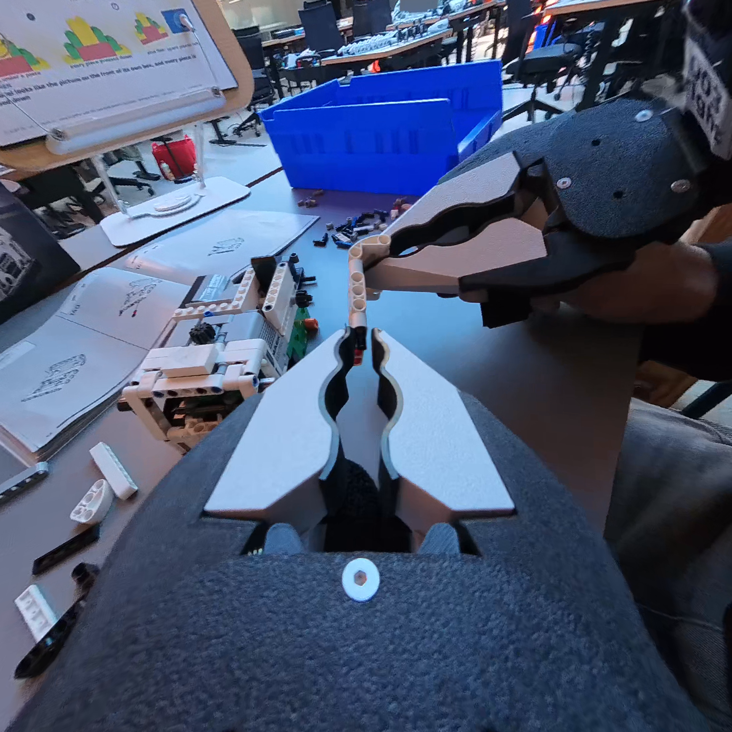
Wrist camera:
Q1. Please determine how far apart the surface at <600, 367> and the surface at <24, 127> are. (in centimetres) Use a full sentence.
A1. The surface at <600, 367> and the surface at <24, 127> sit about 59.4cm from each other.

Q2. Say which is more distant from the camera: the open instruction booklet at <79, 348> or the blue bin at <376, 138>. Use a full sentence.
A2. Between the open instruction booklet at <79, 348> and the blue bin at <376, 138>, the greater distance from the camera belongs to the blue bin.

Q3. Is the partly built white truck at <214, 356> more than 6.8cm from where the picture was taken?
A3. Yep.

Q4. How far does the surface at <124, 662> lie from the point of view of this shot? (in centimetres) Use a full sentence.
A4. The z-distance from the camera to the surface at <124, 662> is 4.1cm.

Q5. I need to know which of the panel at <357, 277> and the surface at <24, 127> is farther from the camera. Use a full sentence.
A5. Checking the panel at <357, 277> against the surface at <24, 127>, the farther from the camera turns out to be the surface at <24, 127>.

